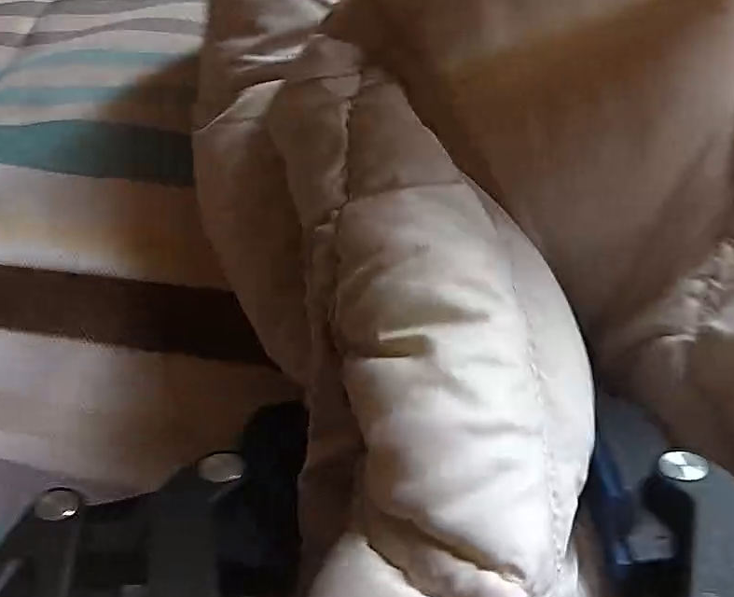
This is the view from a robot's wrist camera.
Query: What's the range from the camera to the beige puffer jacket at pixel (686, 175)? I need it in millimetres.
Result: 96 millimetres.
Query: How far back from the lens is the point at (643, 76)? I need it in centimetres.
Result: 9.0 centimetres.
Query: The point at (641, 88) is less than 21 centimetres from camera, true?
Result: Yes.
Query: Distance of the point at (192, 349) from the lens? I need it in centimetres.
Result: 13.5 centimetres.
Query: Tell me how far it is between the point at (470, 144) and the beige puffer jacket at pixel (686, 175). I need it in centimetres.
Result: 4.3 centimetres.
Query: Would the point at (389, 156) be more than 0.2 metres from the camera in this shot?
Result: No.
